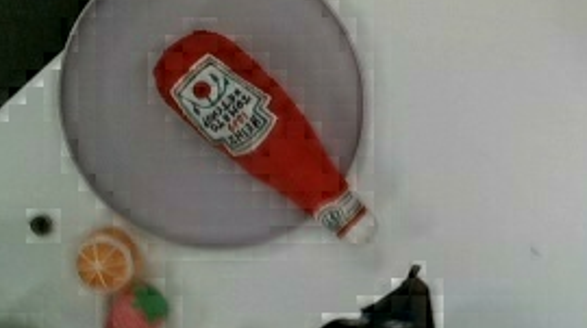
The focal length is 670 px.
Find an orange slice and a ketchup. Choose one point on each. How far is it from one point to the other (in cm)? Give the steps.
Orange slice: at (103, 259), depth: about 53.1 cm
Ketchup: at (253, 135), depth: about 50.0 cm
Gap across the image: about 15.7 cm
Depth gap = 53.1 - 50.0 = 3.1 cm
Distance = sqrt(gap across the image^2 + depth gap^2) = sqrt(15.7^2 + 3.1^2) = 16.0 cm
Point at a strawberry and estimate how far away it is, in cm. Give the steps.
Pixel: (133, 313)
Edge pixels: (109, 313), (166, 313)
Apparent span = 166 - 109 = 57 px
Physical span: about 4.3 cm
Distance from the camera = focal length * physical span / apparent span = 670 * 4.3 / 57 = 50.5 cm
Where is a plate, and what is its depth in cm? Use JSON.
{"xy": [118, 148], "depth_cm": 52.1}
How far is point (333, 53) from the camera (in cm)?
52.7
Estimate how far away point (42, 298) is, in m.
0.534
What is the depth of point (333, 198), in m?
0.510
